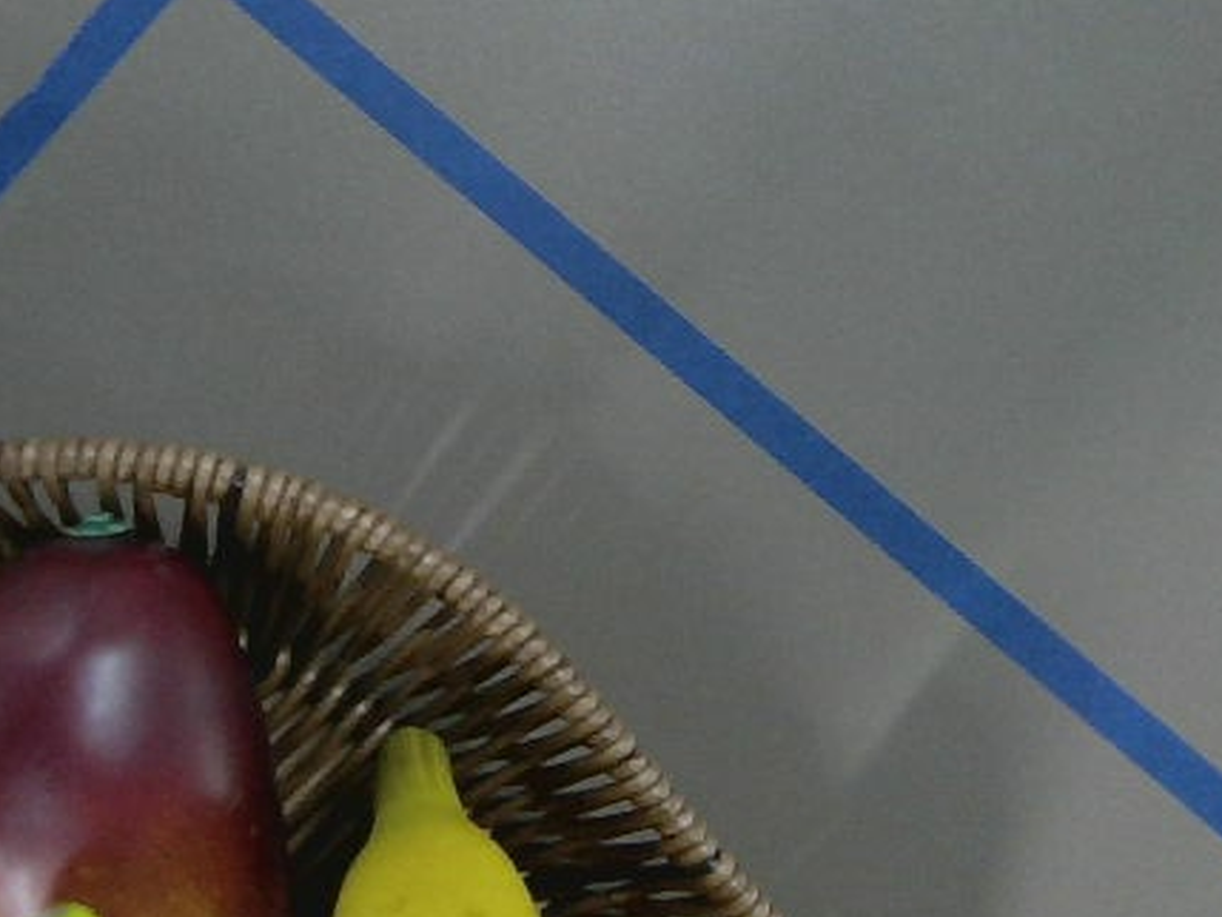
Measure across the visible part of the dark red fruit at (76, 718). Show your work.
Real span ≈ 5.5 cm
Opposite edges: (76, 542), (76, 909)
Span in the image = 909 - 542 = 367 px
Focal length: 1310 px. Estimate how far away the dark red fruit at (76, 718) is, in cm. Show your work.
Depth = focal length · real span / span in the image = 1310 · 5.5 / 367 = 19.6 cm
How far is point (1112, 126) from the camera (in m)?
0.271
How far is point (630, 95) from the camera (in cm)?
26.5
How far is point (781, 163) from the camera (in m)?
0.267
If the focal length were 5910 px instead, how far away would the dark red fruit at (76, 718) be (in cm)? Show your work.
Depth = focal length · real span / span in the image = 5910 · 5.5 / 367 = 88.6 cm
